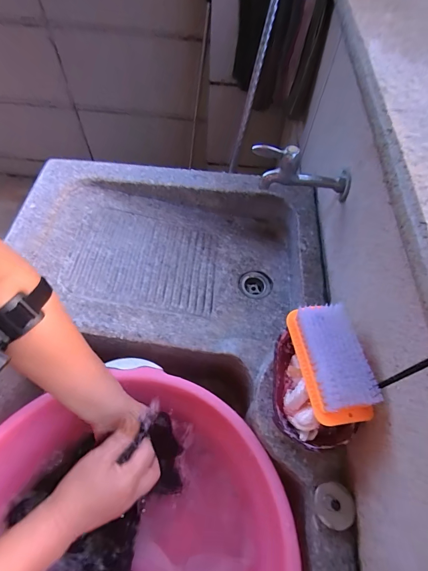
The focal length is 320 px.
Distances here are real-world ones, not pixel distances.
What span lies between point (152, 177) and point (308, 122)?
0.433 meters

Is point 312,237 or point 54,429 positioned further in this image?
point 312,237

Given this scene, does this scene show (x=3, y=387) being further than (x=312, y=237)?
No

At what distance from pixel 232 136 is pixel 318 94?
56.6cm

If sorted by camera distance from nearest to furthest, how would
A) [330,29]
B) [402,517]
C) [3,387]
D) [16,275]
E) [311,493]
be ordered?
[402,517] → [16,275] → [311,493] → [3,387] → [330,29]

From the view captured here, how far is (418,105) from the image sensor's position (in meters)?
0.379

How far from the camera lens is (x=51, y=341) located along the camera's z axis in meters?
0.355

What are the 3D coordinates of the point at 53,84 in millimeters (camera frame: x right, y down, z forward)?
(-671, -839, 1335)

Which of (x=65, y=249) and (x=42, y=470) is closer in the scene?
(x=42, y=470)

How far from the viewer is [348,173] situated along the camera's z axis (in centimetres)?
48.0

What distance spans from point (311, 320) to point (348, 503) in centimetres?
21.4

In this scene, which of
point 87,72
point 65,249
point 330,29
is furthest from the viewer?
point 87,72

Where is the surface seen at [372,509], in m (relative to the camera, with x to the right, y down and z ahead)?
(0.162, 0.229, 0.326)

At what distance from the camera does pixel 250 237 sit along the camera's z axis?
0.697 metres

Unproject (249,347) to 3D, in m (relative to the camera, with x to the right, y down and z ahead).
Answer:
(0.055, 0.097, 0.502)

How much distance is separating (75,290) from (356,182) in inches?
18.65

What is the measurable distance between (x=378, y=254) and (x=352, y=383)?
15.5 cm

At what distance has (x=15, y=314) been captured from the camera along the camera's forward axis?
32.2 cm

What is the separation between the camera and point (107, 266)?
1.903 ft

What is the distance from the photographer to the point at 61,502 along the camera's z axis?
1.126 feet

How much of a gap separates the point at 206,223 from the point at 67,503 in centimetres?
52.6

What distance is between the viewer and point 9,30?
1.231m

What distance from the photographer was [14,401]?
52.3 centimetres
